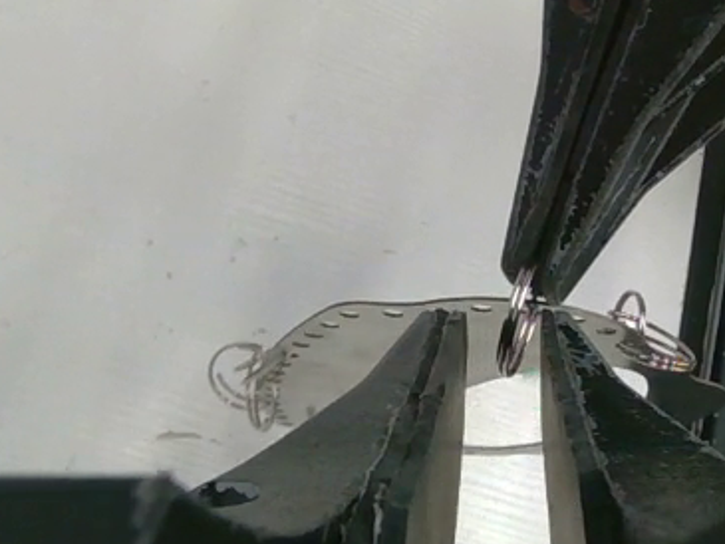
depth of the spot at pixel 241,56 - 440 mm.
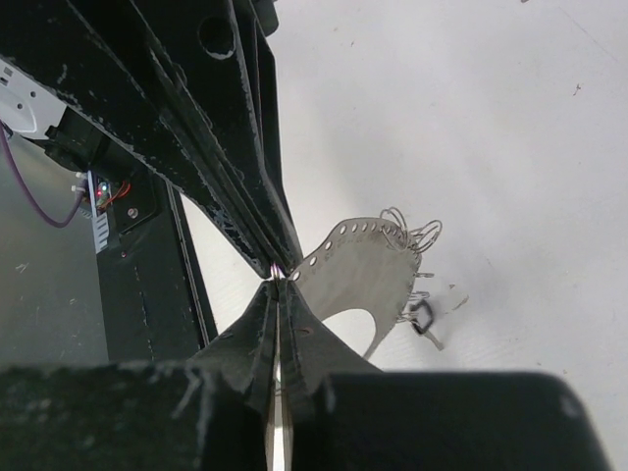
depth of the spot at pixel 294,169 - 476 mm.
